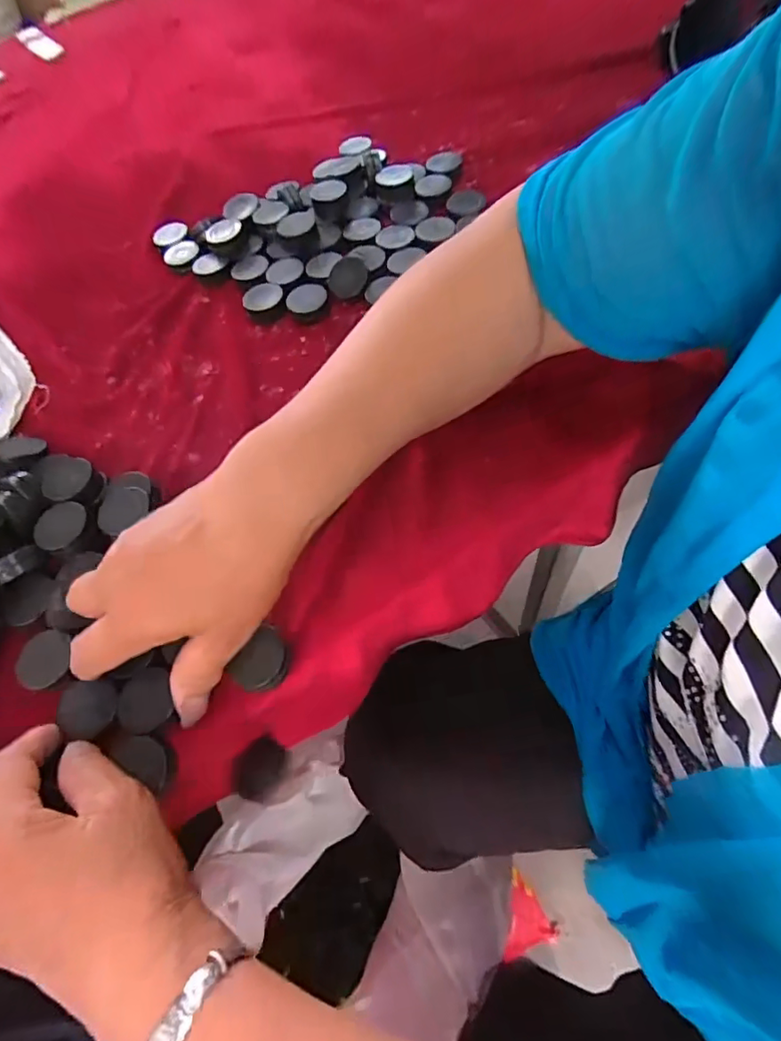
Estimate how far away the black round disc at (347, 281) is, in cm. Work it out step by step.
Edge pixels: (347, 256), (347, 301)
Actual size ≈ 3.5 cm
Apparent size = 301 - 256 = 45 px
Focal length ≈ 520 px
Distance from the camera = focal length × actual size / apparent size = 520 × 3.5 / 45 = 40.4 cm
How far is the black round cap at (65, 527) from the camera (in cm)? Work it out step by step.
Edge pixels: (34, 526), (91, 526)
Actual size ≈ 3.5 cm
Apparent size = 91 - 34 = 57 px
Distance from the camera = focal length × actual size / apparent size = 520 × 3.5 / 57 = 31.9 cm
